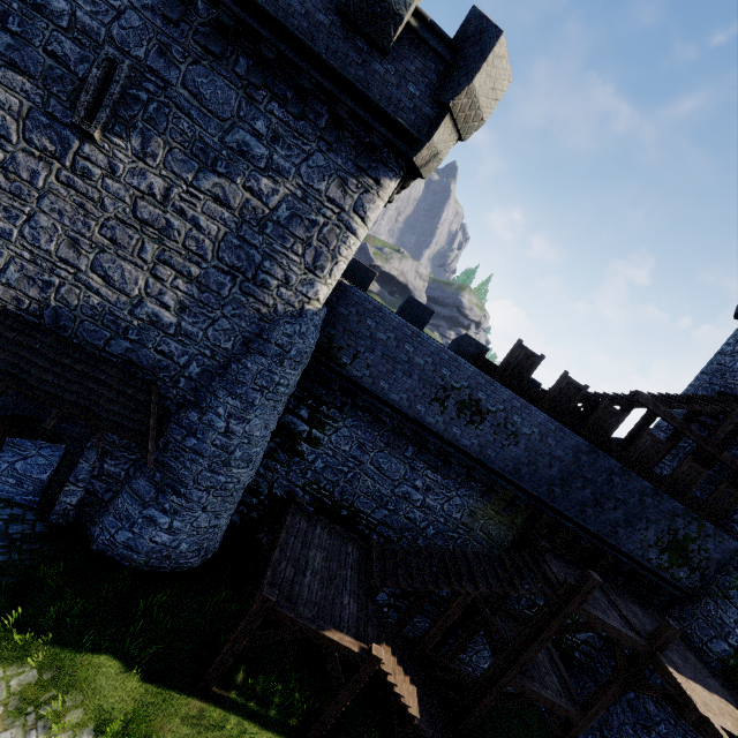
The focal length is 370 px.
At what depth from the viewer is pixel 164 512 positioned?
35.1 ft

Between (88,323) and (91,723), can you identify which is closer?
(91,723)

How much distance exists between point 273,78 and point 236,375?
24.2 feet

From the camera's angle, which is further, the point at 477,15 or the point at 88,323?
the point at 88,323

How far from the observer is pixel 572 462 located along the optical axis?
13023 millimetres

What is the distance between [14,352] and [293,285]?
23.0ft

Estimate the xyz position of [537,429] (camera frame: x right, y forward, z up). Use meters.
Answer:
(5.85, 12.77, -2.10)

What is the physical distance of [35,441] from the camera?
12875mm

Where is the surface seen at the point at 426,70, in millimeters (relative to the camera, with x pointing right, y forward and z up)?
(1345, 8695, 7024)

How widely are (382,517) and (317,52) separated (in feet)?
46.1

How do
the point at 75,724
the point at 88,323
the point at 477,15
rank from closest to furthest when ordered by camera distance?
the point at 75,724, the point at 477,15, the point at 88,323

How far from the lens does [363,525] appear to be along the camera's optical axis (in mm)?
14078

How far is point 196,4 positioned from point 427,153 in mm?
5986

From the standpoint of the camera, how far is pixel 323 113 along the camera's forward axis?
9062mm

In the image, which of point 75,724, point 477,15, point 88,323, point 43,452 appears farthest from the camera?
point 43,452

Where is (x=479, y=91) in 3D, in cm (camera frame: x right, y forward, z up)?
(260, 871, 655)

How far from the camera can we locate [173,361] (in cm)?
1027

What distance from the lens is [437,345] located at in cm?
1219

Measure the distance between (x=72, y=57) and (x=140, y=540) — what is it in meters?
12.0

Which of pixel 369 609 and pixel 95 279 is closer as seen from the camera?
pixel 95 279

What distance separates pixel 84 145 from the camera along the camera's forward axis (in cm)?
856

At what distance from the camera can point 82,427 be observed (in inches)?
412

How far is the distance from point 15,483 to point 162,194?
983cm
